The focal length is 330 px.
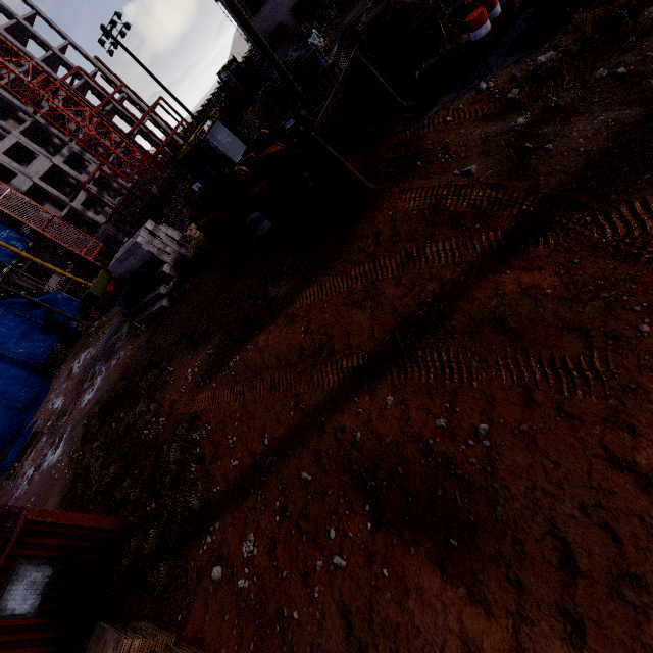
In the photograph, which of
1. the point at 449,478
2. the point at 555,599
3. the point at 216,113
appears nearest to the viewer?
the point at 555,599

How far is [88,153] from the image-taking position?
4797 centimetres

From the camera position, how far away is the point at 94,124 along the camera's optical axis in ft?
111

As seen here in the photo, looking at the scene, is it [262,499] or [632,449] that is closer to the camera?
[632,449]

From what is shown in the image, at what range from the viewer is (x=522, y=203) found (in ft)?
20.5

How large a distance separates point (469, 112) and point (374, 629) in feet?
37.0

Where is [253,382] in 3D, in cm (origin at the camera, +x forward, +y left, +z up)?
(913, 204, -156)

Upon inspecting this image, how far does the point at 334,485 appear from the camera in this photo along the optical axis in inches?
235

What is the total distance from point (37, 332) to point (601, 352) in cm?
4326

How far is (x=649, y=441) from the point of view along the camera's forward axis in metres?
3.60

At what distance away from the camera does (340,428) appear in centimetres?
631

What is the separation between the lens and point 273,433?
754 cm

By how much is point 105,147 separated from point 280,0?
105ft

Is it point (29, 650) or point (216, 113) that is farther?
point (216, 113)

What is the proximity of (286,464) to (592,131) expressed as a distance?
8.75 meters

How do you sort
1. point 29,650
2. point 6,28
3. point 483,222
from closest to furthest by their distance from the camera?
point 483,222, point 29,650, point 6,28

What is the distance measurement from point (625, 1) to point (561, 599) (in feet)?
37.8

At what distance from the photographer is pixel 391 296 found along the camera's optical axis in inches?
285

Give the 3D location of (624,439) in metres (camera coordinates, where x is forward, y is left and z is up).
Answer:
(3.73, -3.41, -1.29)

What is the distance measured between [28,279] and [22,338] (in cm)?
1073

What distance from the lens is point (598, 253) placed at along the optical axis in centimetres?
493

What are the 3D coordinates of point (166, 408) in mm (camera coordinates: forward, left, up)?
(11797, 5769, -2968)
